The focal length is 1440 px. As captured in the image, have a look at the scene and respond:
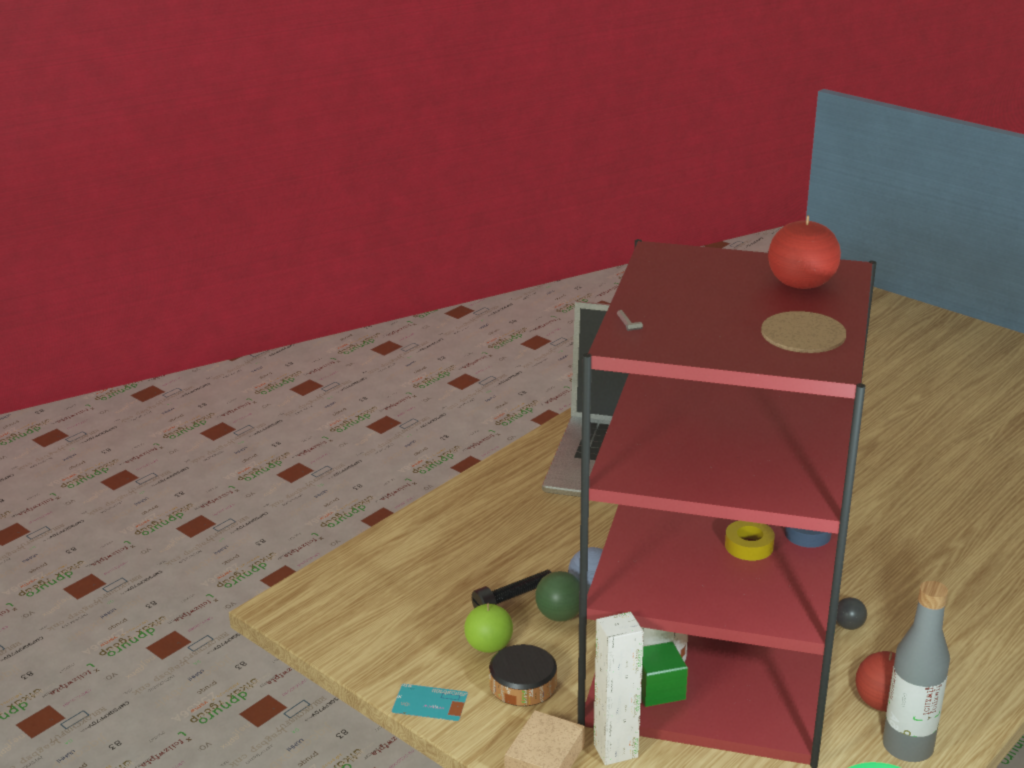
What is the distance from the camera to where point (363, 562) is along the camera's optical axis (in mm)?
2049

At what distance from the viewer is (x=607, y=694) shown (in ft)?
5.385

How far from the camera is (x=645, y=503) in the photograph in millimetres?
1573

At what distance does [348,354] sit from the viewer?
13.832ft

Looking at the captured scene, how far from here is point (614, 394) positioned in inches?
92.19

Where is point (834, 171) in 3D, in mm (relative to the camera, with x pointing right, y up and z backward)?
(623, 410, -2782)

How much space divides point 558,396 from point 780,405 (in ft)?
7.415

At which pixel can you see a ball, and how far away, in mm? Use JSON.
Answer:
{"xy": [851, 613], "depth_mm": 1882}

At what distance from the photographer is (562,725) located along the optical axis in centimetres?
170.8

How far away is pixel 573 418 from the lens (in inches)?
93.28

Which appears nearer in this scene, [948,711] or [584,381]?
[584,381]

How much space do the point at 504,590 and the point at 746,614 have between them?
0.406 metres

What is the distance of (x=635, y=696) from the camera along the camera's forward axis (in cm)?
165.7

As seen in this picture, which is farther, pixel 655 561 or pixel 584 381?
pixel 655 561

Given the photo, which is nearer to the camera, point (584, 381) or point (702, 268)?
point (584, 381)

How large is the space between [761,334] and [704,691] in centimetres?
49.7

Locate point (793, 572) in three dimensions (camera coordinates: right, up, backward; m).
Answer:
(0.336, -0.225, -1.719)

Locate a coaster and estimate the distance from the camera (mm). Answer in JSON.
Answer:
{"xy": [803, 332], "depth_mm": 1534}

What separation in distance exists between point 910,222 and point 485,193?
6.142 ft
